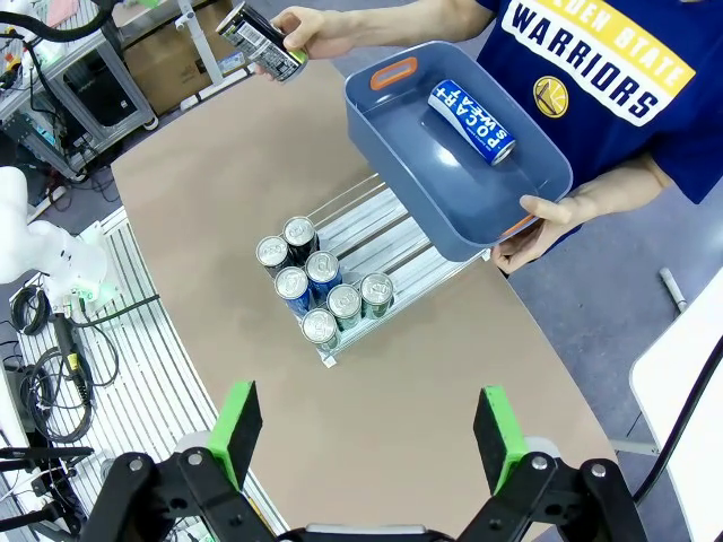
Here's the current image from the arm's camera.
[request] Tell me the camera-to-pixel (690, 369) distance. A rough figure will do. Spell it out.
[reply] seventy-one centimetres
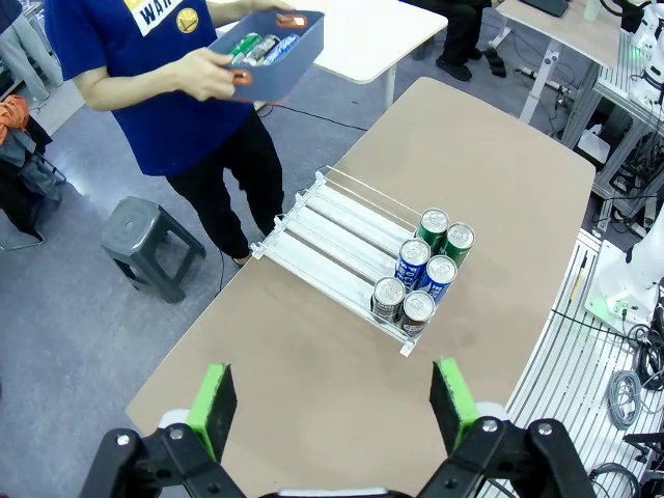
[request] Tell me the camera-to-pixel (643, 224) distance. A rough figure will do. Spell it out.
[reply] one hundred seventy-two centimetres
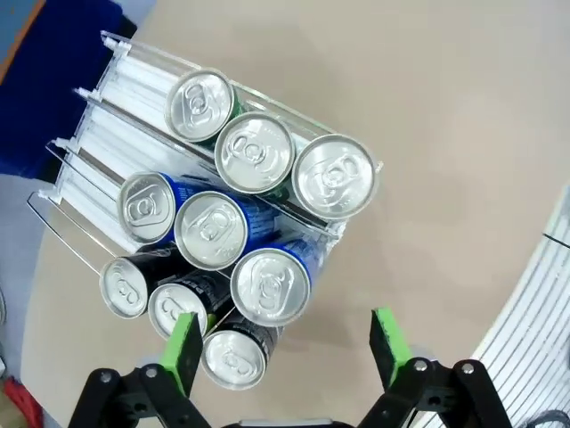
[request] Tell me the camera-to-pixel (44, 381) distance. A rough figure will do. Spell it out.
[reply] forty-two centimetres
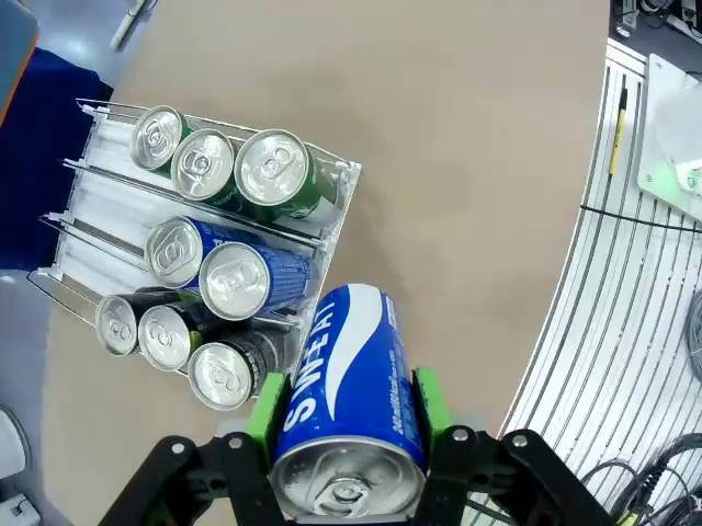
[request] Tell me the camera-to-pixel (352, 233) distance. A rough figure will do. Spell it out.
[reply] thirty-nine centimetres
